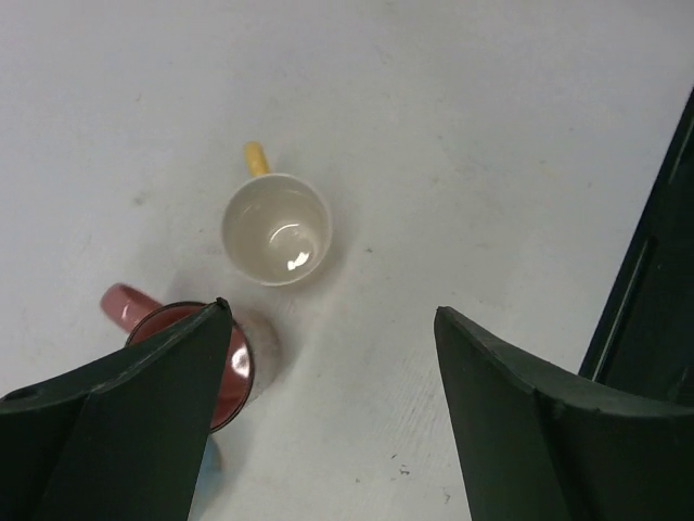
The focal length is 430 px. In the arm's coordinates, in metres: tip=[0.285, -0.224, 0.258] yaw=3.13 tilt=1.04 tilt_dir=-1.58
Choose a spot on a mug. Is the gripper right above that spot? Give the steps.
Mug: at (252, 366)
Spot straight below the gripper: (340, 324)
Gap right in the image ≈ -0.054 m
Gap up in the image ≈ -0.029 m
Image right, in the arm's axes = (cos(yaw), sin(yaw)) = (cos(3.13), sin(3.13)) = (-1.000, 0.012)
Image up, in the arm's axes = (-sin(yaw), cos(yaw)) = (-0.012, -1.000)
Move = gap right × image right + gap up × image up = -0.054 × (-1.000, 0.012) + (-0.029) × (-0.012, -1.000) = (0.054, 0.028) m
Goal = tip + move = (0.285, -0.224) + (0.054, 0.028) = (0.339, -0.196) m
Length of the move = √(0.054² + 0.028²) = 0.061 m
Lined up (within 0.02 m)? 0.061 ≥ 0.02, so no
